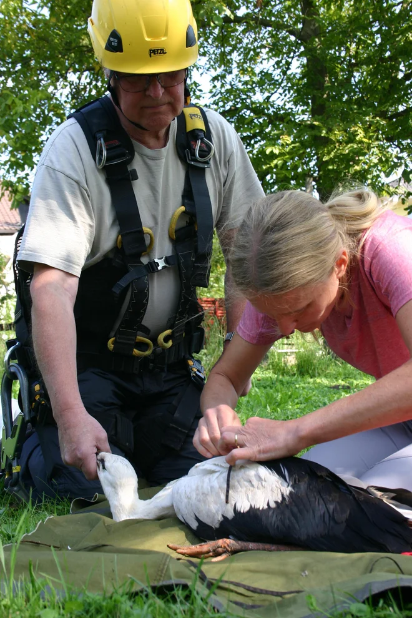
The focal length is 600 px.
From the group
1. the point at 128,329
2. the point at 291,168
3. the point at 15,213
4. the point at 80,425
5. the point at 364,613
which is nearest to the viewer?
the point at 364,613

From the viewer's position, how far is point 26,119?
8461 mm

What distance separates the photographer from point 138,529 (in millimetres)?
2750

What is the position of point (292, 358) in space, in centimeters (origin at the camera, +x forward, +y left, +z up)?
(979, -142, -81)

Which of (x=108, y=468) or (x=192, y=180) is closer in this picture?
(x=108, y=468)

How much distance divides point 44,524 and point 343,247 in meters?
1.85

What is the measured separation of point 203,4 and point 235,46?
13.2ft

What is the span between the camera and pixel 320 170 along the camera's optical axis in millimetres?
10766

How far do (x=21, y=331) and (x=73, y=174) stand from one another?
42.3 inches

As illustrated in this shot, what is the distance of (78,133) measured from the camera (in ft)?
11.4

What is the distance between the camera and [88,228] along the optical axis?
341 centimetres

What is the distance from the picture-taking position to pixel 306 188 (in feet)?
38.3

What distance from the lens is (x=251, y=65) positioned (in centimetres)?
1220

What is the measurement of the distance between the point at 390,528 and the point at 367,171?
864 centimetres

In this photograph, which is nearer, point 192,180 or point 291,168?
point 192,180

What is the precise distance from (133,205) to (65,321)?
2.72 feet

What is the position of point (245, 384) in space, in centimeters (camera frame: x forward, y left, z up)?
(347, -23, -44)

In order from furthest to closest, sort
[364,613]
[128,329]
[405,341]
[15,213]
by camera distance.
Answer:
[15,213] → [128,329] → [405,341] → [364,613]

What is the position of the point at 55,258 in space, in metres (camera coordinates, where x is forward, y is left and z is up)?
(3.18, 0.80, 0.27)

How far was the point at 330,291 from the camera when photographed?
2.71 m

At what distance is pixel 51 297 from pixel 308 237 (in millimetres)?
1400

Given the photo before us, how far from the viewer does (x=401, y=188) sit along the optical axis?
444 inches
